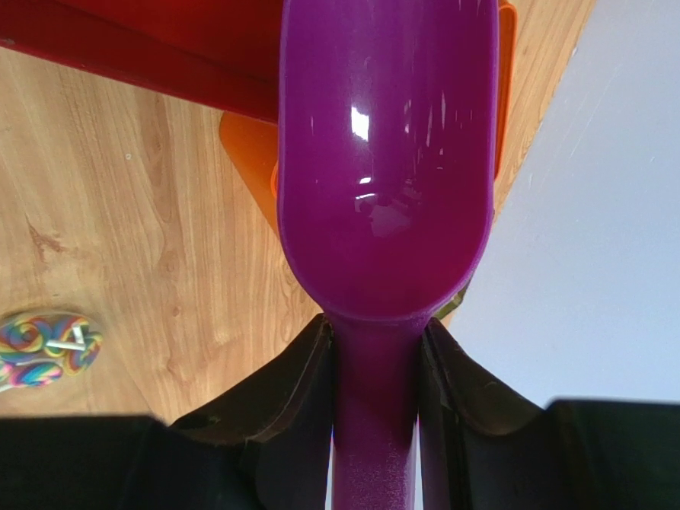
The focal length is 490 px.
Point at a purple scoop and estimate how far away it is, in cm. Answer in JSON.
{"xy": [386, 159], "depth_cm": 10.9}
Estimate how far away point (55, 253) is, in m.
0.253
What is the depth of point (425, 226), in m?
0.112
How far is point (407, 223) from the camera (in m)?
0.112
